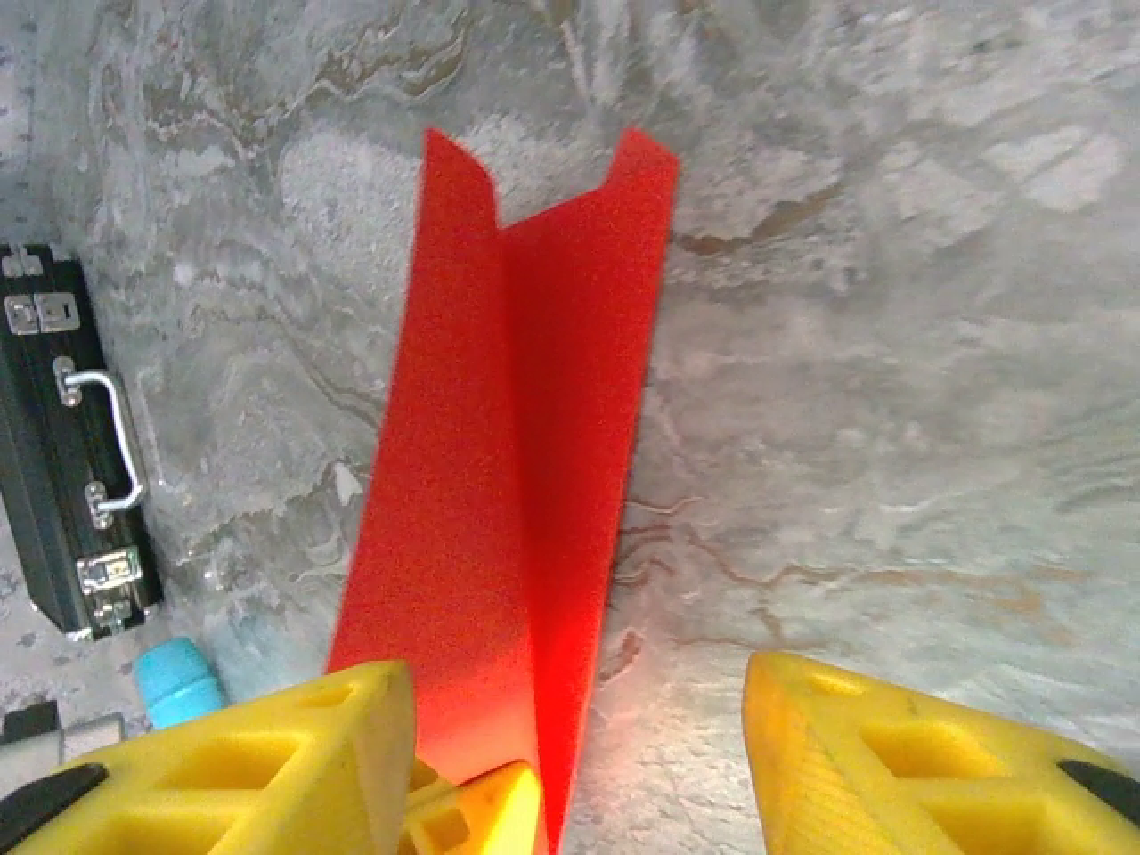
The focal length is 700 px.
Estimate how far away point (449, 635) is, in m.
0.152
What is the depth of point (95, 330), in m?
0.525
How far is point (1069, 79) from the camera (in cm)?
10.0
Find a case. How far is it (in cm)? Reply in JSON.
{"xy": [72, 446], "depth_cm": 51.1}
